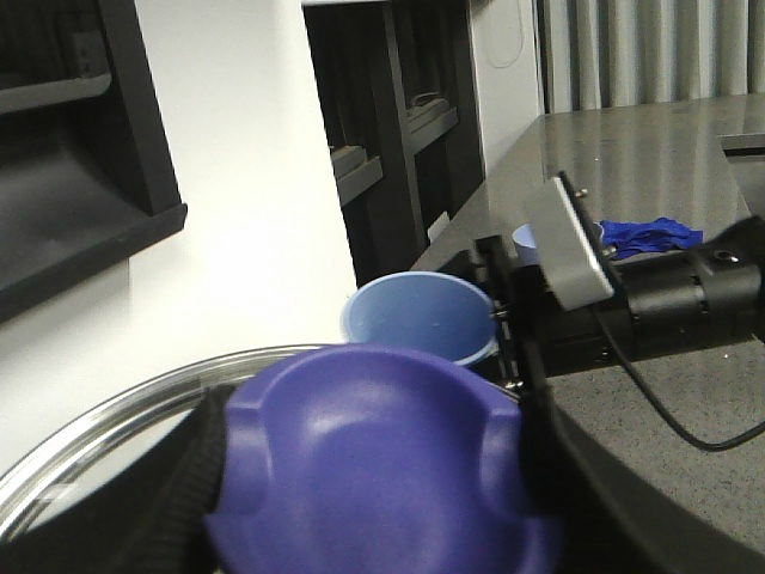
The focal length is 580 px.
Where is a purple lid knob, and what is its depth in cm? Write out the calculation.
Location: (371, 460)
Endpoints: (226, 459), (519, 459)
Span in the image = 519 - 226 = 293 px
True span ≈ 4.7 cm
Depth = focal length * true span / span in the image = 580 * 4.7 / 293 = 9.3 cm
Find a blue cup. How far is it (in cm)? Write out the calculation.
Location: (421, 313)
Endpoints: (350, 298), (497, 328)
Span in the image = sqrt((497 - 350)^2 + (328 - 298)^2) = 150 px
True span ≈ 8.4 cm
Depth = focal length * true span / span in the image = 580 * 8.4 / 150 = 32.5 cm
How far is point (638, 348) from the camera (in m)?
0.32
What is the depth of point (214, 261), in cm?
61.8
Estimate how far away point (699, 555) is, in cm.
6.1
